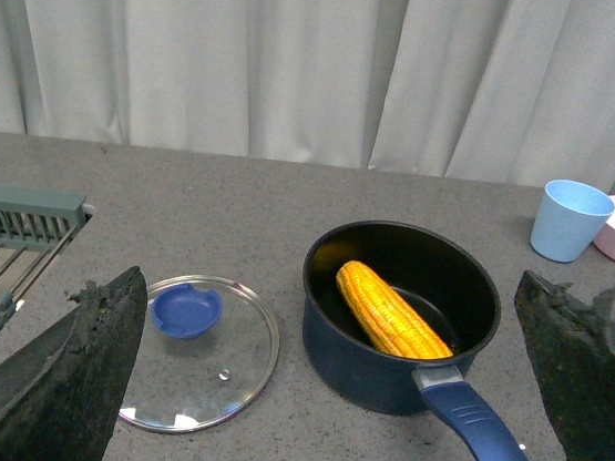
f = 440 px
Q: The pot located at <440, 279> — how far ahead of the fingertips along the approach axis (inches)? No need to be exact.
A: 11
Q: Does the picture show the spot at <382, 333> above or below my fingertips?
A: below
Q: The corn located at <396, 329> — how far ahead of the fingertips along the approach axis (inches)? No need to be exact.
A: 7
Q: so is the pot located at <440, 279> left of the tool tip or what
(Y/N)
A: N
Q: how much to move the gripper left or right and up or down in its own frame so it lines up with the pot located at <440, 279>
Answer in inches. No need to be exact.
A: 6 right / 9 down
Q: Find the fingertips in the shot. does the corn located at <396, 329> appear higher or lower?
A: lower
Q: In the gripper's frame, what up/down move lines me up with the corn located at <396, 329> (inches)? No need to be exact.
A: 8 down
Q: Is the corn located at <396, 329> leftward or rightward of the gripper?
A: right
